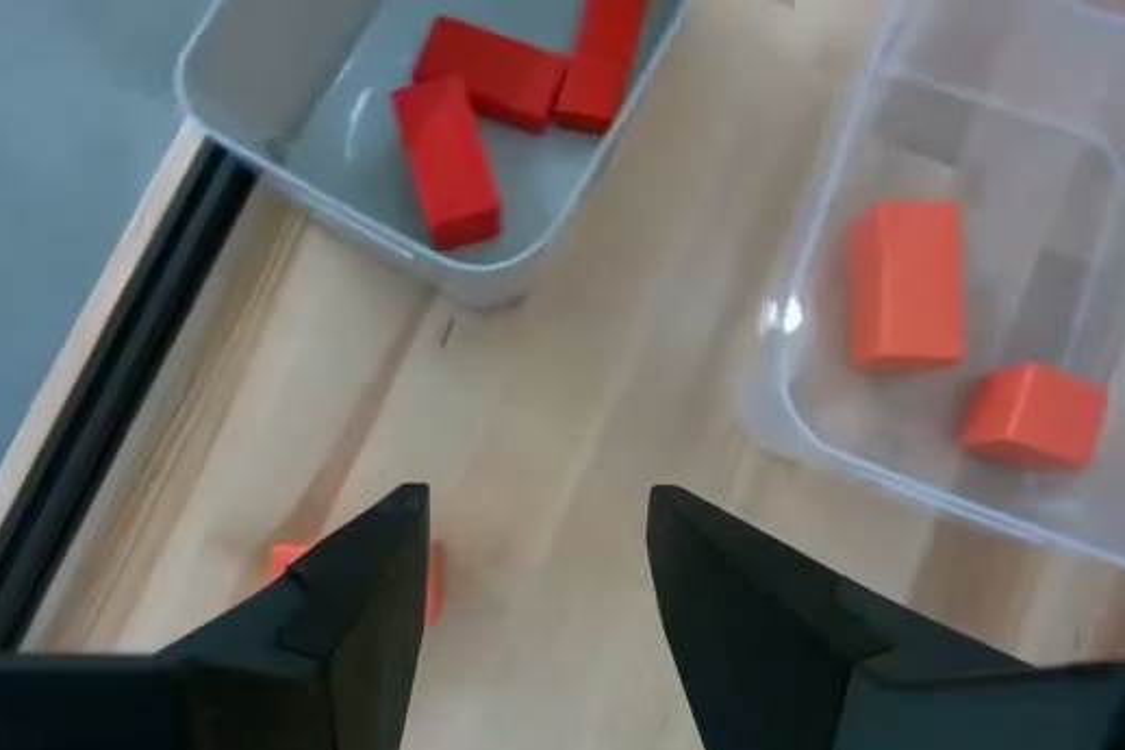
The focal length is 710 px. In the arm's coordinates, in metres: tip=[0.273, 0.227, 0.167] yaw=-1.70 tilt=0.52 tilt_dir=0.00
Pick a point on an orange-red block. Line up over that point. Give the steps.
Orange-red block: pixel (1034, 416)
Going straight down, the gripper lands at: (549, 518)
Offset right in the image ≈ 0.174 m
Offset up in the image ≈ 0.034 m
Image right, in the arm's axes = (cos(yaw), sin(yaw)) = (cos(-1.70), sin(-1.70)) = (-0.129, -0.992)
Image up, in the arm's axes = (-sin(yaw), cos(yaw)) = (0.992, -0.129)
Move = offset right · image right + offset up · image up = 0.174 · (-0.129, -0.992) + 0.034 · (0.992, -0.129) = (0.011, -0.177) m
Goal = tip + move = (0.273, 0.227) + (0.011, -0.177) = (0.284, 0.050) m
Distance to move = √(0.011² + (-0.177)²) = 0.177 m
Lined up already (within 0.02 m)? 0.177 ≥ 0.02, so no
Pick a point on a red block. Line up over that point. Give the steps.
Red block: pixel (446, 153)
Going straight down, the gripper lands at: (549, 518)
Offset right in the image ≈ -0.038 m
Offset up in the image ≈ 0.141 m
Image right, in the arm's axes = (cos(yaw), sin(yaw)) = (cos(-1.70), sin(-1.70)) = (-0.129, -0.992)
Image up, in the arm's axes = (-sin(yaw), cos(yaw)) = (0.992, -0.129)
Move = offset right · image right + offset up · image up = -0.038 · (-0.129, -0.992) + 0.141 · (0.992, -0.129) = (0.145, 0.020) m
Goal = tip + move = (0.273, 0.227) + (0.145, 0.020) = (0.418, 0.247) m
Distance to move = √(0.145² + 0.020²) = 0.146 m
Lined up already (within 0.02 m)? 0.146 ≥ 0.02, so no
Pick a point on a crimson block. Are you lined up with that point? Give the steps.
Crimson block: pixel (591, 83)
Going straight down, the gripper lands at: (549, 518)
Offset right in the image ≈ 0.021 m
Offset up in the image ≈ 0.176 m
Image right, in the arm's axes = (cos(yaw), sin(yaw)) = (cos(-1.70), sin(-1.70)) = (-0.129, -0.992)
Image up, in the arm's axes = (-sin(yaw), cos(yaw)) = (0.992, -0.129)
Move = offset right · image right + offset up · image up = 0.021 · (-0.129, -0.992) + 0.176 · (0.992, -0.129) = (0.172, -0.044) m
Goal = tip + move = (0.273, 0.227) + (0.172, -0.044) = (0.445, 0.183) m
Distance to move = √(0.172² + (-0.044)²) = 0.178 m
Lined up (within 0.02 m)? 0.178 ≥ 0.02, so no
